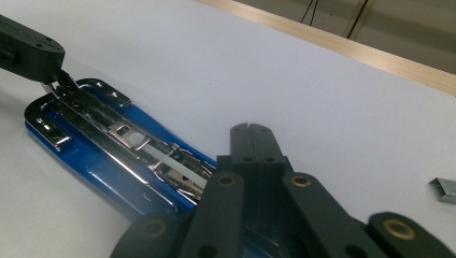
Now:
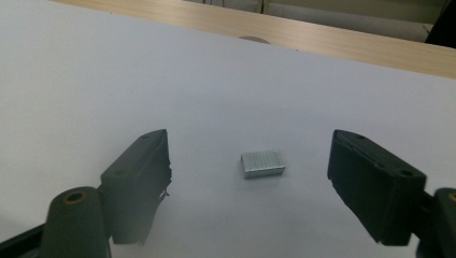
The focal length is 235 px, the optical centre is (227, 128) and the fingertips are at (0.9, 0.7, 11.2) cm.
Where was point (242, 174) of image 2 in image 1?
[435, 196]
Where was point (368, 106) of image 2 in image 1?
out of view
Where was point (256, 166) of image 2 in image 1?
[455, 192]
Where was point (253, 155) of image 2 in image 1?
[450, 182]
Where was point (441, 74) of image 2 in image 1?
out of view
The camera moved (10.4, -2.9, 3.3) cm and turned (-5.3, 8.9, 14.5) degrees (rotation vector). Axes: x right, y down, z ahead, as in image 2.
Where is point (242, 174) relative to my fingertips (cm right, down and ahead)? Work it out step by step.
In image 1: (435, 196)
Lens distortion: small
Without the rotation = (435, 196) rotated by (5.3, -8.9, -14.5) degrees = (382, 124)
Disparity in x = 382 − 242 = 140 px
Pixels from centre = 382 − 227 = 155 px
Depth = (focal length × move right − pixels from centre × move ahead) ÷ disparity = (235 × 10.4 − 155 × 3.3) ÷ 140 = (2444 − 511.5) ÷ 140 = 1932.5 ÷ 140 = 13.8 cm
Right of the camera = (x − centre x) × depth ÷ focal length = (242 − 227) × 13.8 ÷ 235 = 0.9 cm
Down from the camera = (y − centre y) × depth ÷ focal length = (174 − 128) × 13.8 ÷ 235 = 2.7 cm
Offset = (right, down, depth) − fingertips = (0.9, 2.7, 13.8) − (0.9, 0.7, 11.2) = (0.0, 2.0, 2.6) cm
Between the fingers? no
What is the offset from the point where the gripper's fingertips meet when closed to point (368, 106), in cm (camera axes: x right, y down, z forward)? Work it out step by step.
In image 1: out of view, so can't triangulate
Depth by eye ≈ 17.9 cm
Right of the camera = (x − centre x) × depth ÷ focal length = (368 − 227) × 17.9 ÷ 235 = 10.7 cm
Down from the camera = (y − centre y) × depth ÷ focal length = (106 − 128) × 17.9 ÷ 235 = -1.7 cm
Offset = (right, down, depth) − fingertips = (10.7, -1.7, 17.9) − (0.9, 0.7, 11.2) = (9.8, -2.4, 6.7) cm
Between the fingers? no
